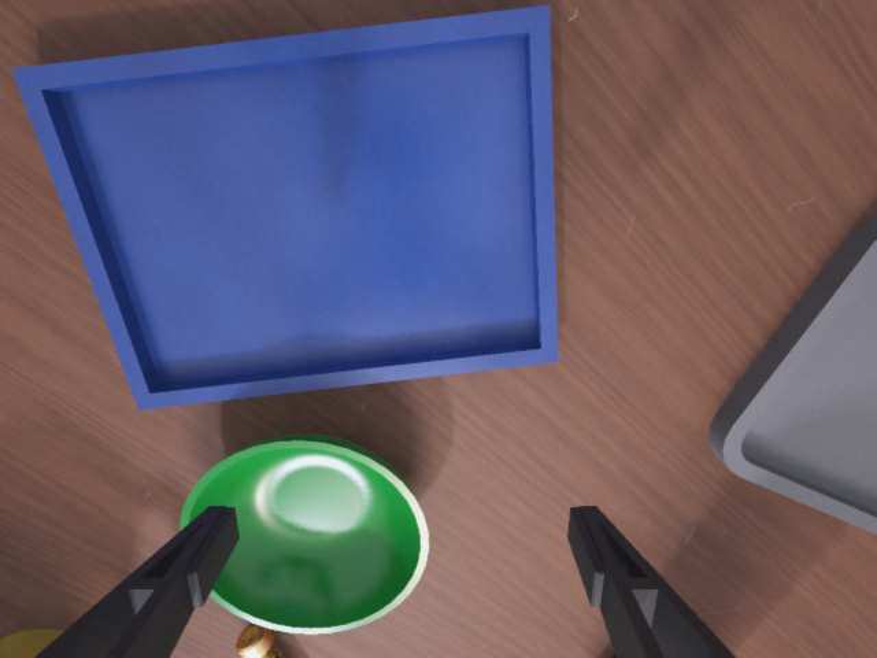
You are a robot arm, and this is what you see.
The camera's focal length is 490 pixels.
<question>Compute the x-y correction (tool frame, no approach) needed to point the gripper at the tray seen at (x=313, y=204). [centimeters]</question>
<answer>Left 3.4 cm, then up 7.9 cm</answer>
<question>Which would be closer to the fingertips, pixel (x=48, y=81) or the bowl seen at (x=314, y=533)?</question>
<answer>The bowl seen at (x=314, y=533)</answer>
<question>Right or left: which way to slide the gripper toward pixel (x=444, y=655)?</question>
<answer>Right</answer>
